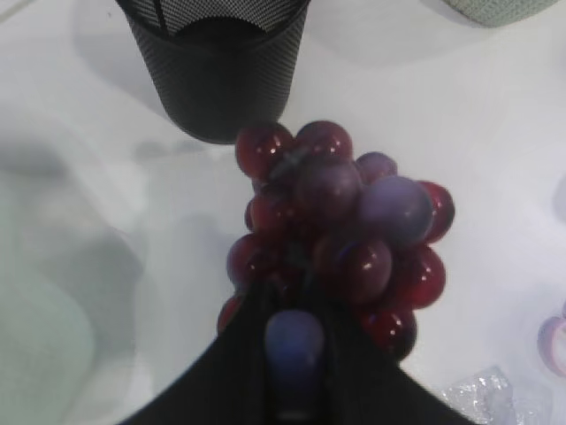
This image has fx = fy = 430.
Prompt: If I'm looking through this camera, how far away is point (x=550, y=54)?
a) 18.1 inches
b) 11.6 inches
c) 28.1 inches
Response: b

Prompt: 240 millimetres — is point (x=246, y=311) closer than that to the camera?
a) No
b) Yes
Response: b

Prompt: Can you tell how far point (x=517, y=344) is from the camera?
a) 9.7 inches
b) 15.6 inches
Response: a

